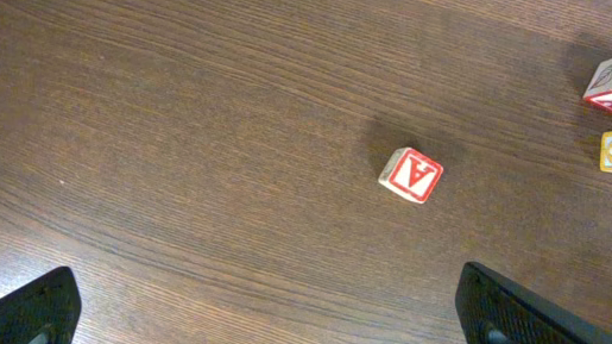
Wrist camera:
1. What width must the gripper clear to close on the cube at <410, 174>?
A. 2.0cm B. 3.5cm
B
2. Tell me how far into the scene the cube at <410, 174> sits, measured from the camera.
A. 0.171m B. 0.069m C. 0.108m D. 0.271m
D
